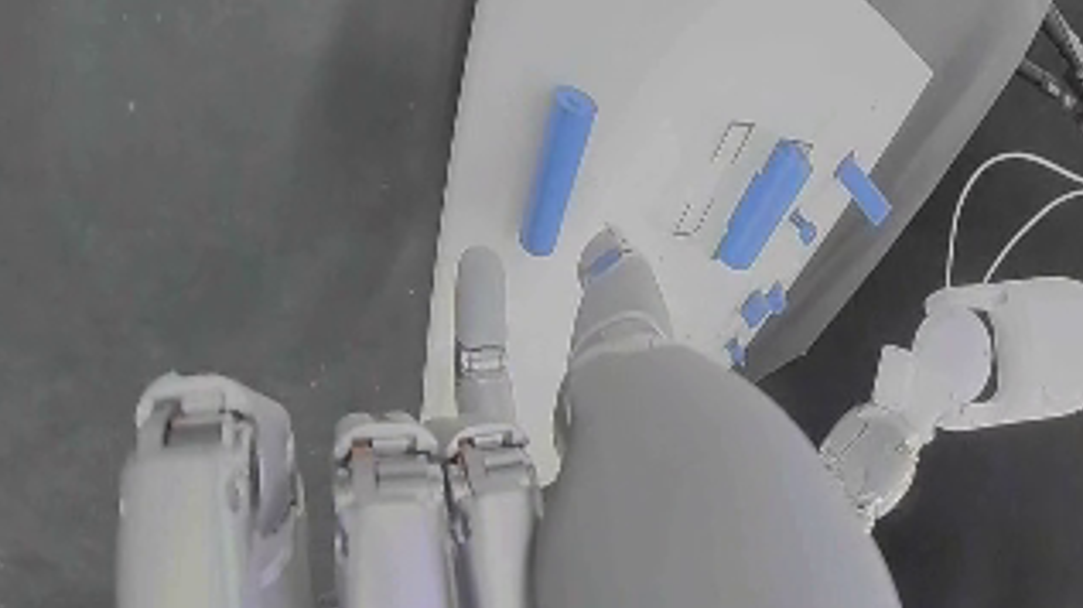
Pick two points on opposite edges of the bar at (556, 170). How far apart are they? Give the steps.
Real span ~ 5.5 cm
Endpoints: (536, 255), (577, 89)
Span in the image = sqrt((577 - 536)**2 + (255 - 89)**2) = 171 px
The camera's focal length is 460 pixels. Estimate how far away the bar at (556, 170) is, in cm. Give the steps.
Distance from the camera = focal length * real span / span in the image = 460 * 5.5 / 171 = 14.8 cm
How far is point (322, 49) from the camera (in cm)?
9.8
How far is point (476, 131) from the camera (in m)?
0.139
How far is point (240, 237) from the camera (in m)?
0.116
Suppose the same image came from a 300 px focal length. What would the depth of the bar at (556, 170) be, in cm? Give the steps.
Distance from the camera = focal length * real span / span in the image = 300 * 5.5 / 171 = 9.6 cm
